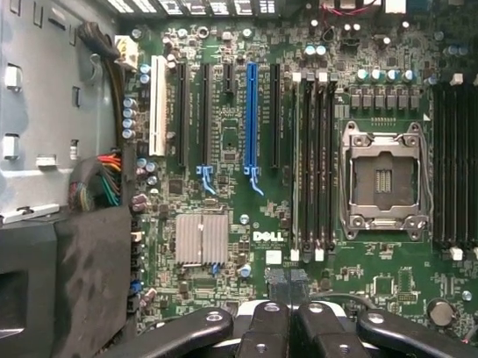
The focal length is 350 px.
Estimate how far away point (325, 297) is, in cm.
30.6
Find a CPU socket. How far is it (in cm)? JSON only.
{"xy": [383, 182], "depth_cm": 30.7}
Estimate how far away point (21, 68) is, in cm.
20.0
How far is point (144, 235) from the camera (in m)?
0.312
